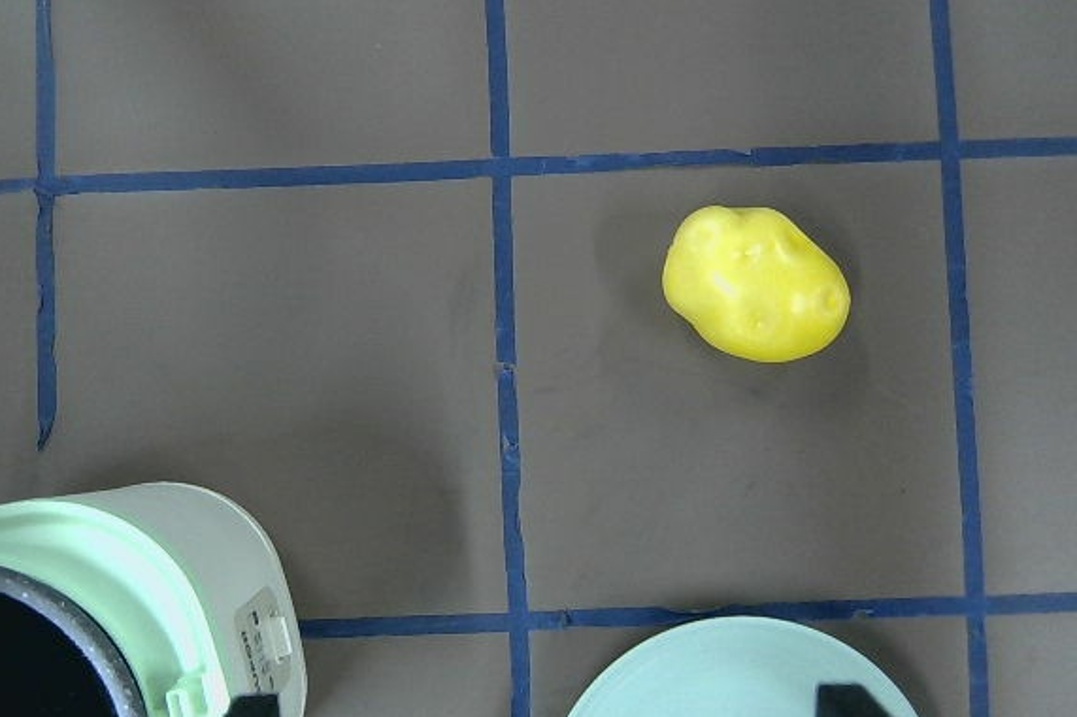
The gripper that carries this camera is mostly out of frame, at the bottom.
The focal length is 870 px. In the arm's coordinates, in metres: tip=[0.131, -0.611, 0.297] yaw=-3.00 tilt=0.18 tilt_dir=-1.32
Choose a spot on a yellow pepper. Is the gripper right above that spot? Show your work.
Yellow pepper: at (761, 291)
Spot straight below the gripper: (515, 550)
Offset right in the picture ≈ 0.118 m
Offset up in the picture ≈ 0.126 m
Picture right, in the arm's axes = (cos(yaw), sin(yaw)) = (cos(-3.00), sin(-3.00)) = (-0.990, -0.141)
Picture up, in the arm's axes = (-sin(yaw), cos(yaw)) = (0.141, -0.990)
Move = offset right * picture right + offset up * picture up = 0.118 * (-0.990, -0.141) + 0.126 * (0.141, -0.990) = (-0.099, -0.141) m
New position = tip + move = (0.131, -0.611) + (-0.099, -0.141) = (0.032, -0.752) m
Distance to move = sqrt((-0.099)^2 + (-0.141)^2) = 0.172 m
Lined up (within 0.02 m)? 0.172 >= 0.02, so no
